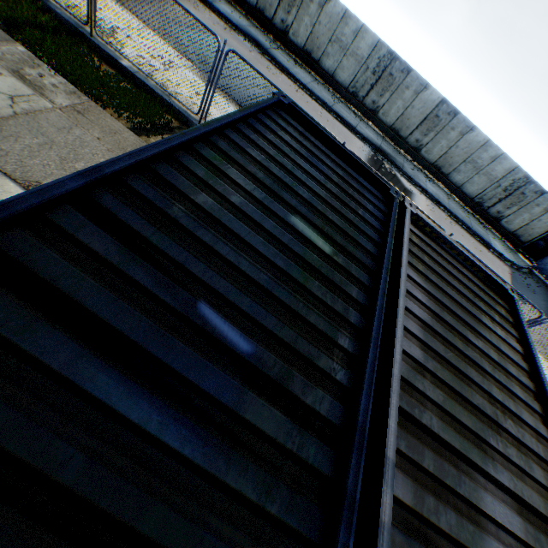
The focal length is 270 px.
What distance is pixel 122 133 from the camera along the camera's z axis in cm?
642

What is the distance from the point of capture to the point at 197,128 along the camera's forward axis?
8.77ft

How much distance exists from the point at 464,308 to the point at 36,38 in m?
10.9

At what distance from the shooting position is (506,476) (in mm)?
2393

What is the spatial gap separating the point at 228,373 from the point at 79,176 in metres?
1.56

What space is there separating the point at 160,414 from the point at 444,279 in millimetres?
4020

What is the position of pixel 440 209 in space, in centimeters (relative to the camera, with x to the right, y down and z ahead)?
(997, -387, 1641)

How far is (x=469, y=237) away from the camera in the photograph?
16.3 metres

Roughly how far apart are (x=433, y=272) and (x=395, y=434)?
107 inches

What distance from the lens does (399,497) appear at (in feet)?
5.86

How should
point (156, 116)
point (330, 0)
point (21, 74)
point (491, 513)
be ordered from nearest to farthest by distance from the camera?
point (491, 513)
point (21, 74)
point (156, 116)
point (330, 0)

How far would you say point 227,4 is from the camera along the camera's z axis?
1634 centimetres

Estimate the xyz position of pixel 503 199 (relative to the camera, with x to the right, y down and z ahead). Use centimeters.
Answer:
(1489, -481, 1781)

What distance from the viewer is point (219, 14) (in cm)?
1505

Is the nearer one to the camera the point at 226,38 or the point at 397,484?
the point at 397,484

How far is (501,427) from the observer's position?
108 inches

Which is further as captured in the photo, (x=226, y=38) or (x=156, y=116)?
(x=226, y=38)

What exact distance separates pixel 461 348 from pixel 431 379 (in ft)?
2.77

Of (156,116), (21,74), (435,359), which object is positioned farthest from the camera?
(156,116)

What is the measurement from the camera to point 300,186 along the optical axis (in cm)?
335

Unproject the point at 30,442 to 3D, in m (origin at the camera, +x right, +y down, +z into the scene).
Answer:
(-0.99, 0.68, 1.11)

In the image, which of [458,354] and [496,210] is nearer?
[458,354]

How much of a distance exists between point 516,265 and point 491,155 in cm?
714
